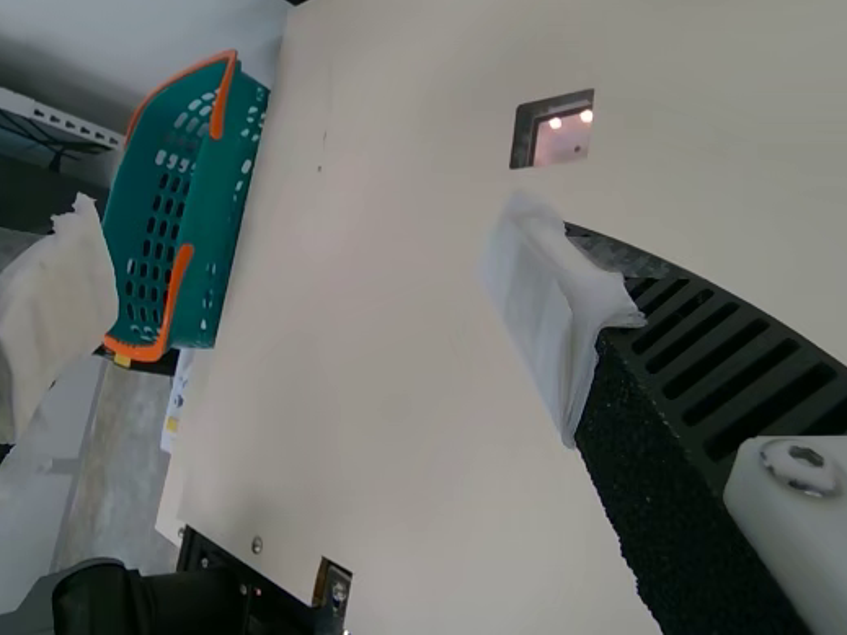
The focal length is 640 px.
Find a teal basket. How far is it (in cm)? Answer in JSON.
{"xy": [164, 168], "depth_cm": 94.2}
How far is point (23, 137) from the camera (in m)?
1.313
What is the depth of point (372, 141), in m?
0.593
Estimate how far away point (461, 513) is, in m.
0.422
